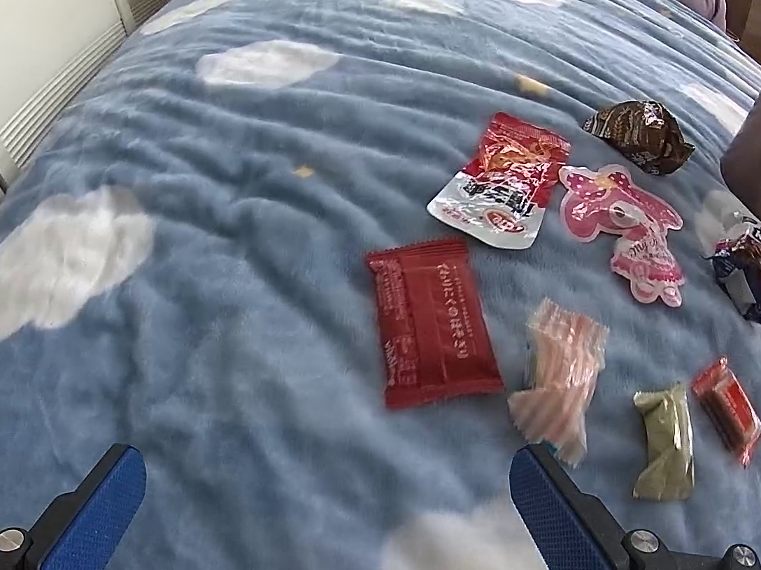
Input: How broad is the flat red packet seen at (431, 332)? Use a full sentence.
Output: The real width of the flat red packet seen at (431, 332) is roughly 5.2 centimeters.
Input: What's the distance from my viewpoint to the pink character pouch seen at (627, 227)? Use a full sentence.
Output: As far as I can tell, the pink character pouch seen at (627, 227) is 20.9 centimeters from the camera.
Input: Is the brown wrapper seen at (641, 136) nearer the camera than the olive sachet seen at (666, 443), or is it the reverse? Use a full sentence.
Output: Out of the brown wrapper seen at (641, 136) and the olive sachet seen at (666, 443), closest to the camera is the olive sachet.
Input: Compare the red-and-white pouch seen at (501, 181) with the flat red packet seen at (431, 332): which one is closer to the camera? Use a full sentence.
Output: Between the red-and-white pouch seen at (501, 181) and the flat red packet seen at (431, 332), the one more in the foreground is the flat red packet.
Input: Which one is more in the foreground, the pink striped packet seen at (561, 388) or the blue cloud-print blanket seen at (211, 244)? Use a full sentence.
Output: When the pink striped packet seen at (561, 388) and the blue cloud-print blanket seen at (211, 244) are compared by distance to the camera, the closer is the pink striped packet.
